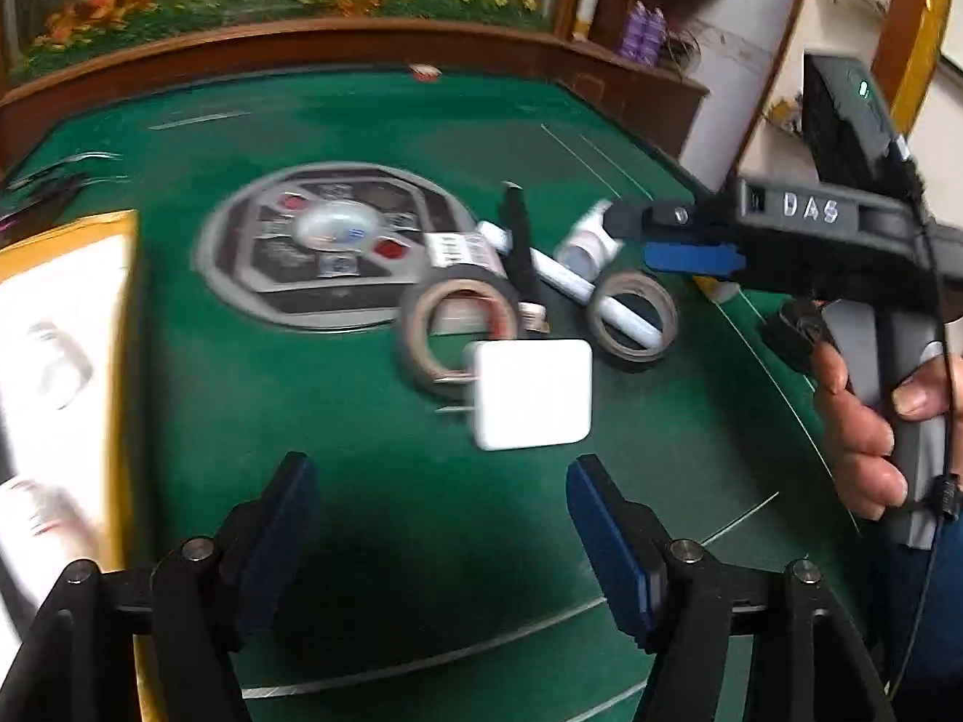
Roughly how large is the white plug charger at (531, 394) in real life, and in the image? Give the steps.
Real size ≈ 4.4 cm
Endpoints: (530, 340), (532, 447)
Apparent size = √((532 - 530)² + (447 - 340)²) = 107 px
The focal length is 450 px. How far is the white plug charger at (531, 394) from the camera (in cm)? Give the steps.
Distance = focal length × real size / apparent size = 450 × 4.4 / 107 = 18.5 cm
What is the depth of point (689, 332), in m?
0.273
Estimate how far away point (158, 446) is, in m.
0.171
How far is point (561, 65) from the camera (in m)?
1.234
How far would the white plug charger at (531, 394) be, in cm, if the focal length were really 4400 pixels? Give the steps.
Distance = focal length × real size / apparent size = 4400 × 4.4 / 107 = 180.9 cm
